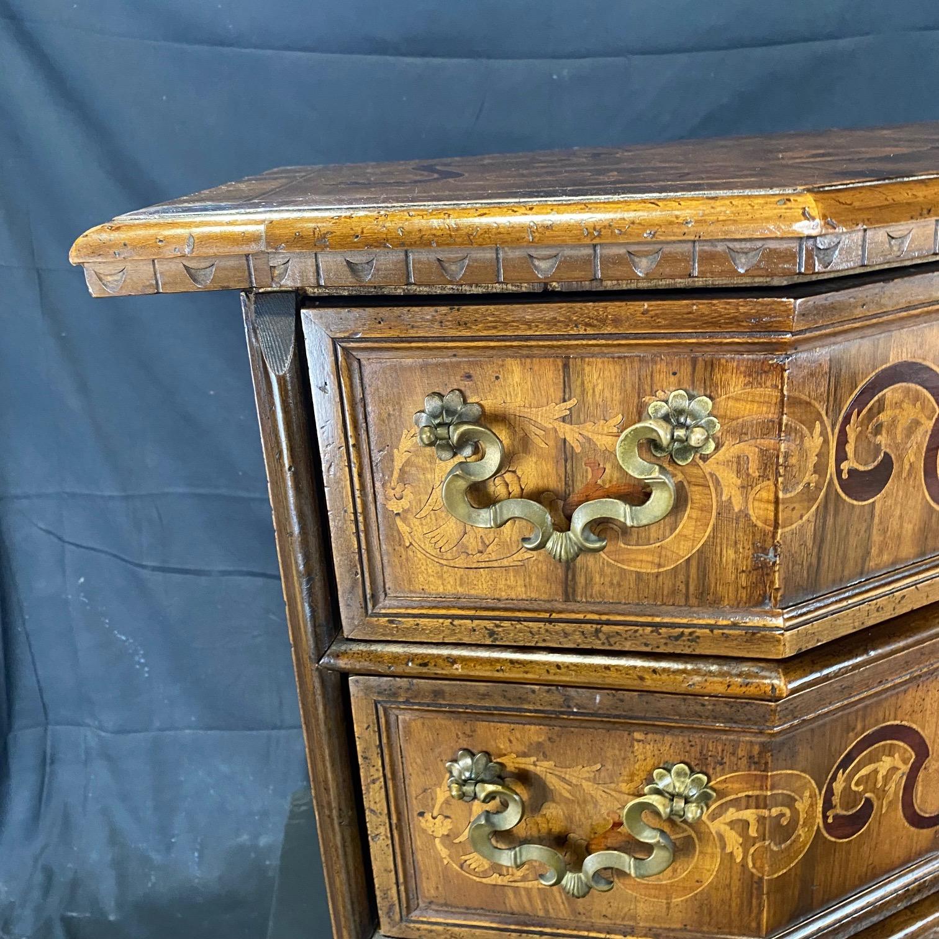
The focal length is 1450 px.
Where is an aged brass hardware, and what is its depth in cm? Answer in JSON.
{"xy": [473, 436], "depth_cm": 65.9}
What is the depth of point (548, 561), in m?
0.687
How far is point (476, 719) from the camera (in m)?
0.724
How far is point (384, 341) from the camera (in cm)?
65.7
